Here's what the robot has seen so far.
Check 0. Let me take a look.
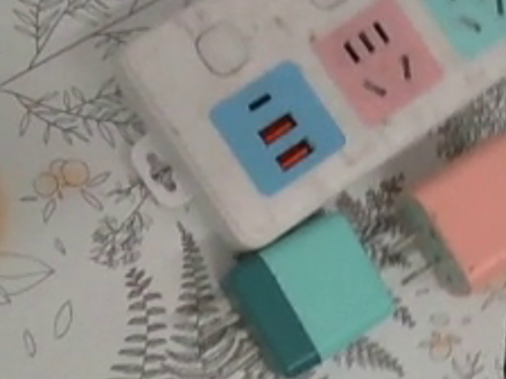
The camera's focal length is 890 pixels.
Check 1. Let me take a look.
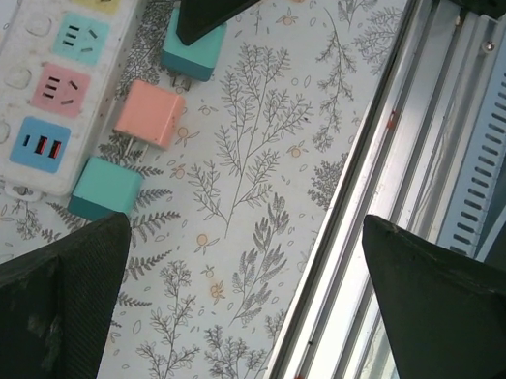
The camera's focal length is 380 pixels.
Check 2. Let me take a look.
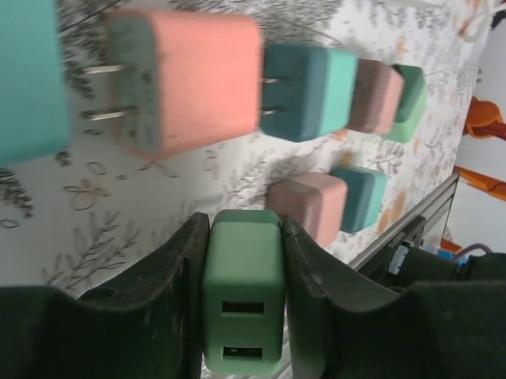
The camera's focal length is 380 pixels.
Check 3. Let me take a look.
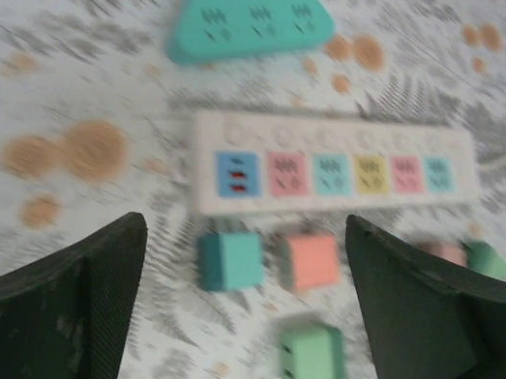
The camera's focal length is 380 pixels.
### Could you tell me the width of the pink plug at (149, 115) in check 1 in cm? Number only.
4.2

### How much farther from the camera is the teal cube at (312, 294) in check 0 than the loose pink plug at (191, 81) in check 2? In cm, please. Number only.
18.0

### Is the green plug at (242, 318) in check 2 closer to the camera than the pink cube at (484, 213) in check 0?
Yes.

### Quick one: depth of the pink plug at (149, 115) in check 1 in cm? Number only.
28.3

